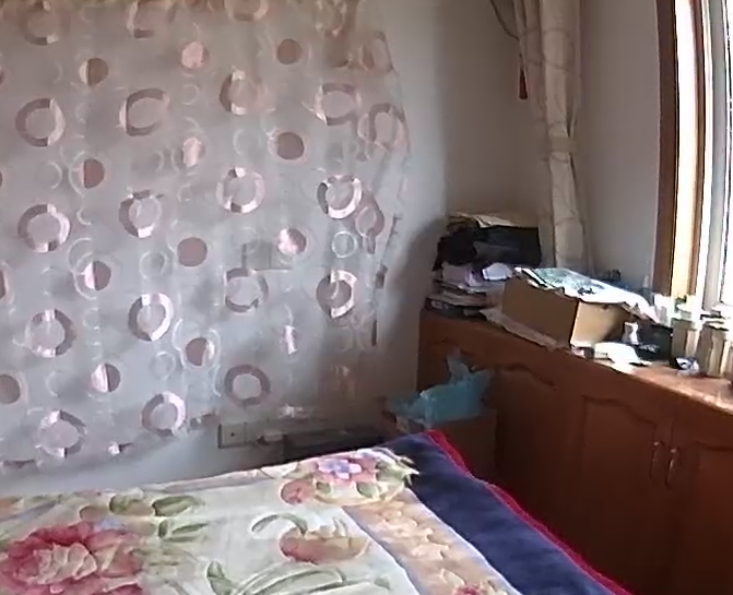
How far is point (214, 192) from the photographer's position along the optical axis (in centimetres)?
204.5

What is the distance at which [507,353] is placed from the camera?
2.031 meters

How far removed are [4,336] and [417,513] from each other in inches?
51.69

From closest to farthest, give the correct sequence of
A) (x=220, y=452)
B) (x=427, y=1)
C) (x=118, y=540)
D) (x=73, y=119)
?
(x=118, y=540) < (x=73, y=119) < (x=220, y=452) < (x=427, y=1)

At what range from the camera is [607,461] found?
166.0 cm

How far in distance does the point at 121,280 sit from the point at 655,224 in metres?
1.653

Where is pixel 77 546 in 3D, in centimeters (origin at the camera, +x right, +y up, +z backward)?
(-52.4, -42.9, -107.0)

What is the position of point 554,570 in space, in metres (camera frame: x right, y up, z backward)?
(0.339, -0.460, -1.078)

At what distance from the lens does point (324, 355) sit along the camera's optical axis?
2251 mm

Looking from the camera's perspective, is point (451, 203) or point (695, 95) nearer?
point (695, 95)

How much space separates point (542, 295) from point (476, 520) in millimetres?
856

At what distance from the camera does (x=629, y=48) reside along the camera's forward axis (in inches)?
80.61

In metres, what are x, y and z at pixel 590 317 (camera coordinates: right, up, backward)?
(0.627, -0.031, -1.833)

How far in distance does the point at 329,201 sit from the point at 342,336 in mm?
458

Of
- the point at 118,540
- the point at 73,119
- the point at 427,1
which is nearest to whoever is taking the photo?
the point at 118,540

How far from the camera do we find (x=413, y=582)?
3.384 feet

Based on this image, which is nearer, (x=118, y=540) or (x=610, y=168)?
(x=118, y=540)

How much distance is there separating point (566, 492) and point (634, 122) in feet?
4.005

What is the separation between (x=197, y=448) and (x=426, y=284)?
3.254 ft

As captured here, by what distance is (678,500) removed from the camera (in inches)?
56.77

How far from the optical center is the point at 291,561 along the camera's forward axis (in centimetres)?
108.6

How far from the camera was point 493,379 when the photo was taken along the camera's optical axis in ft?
6.847
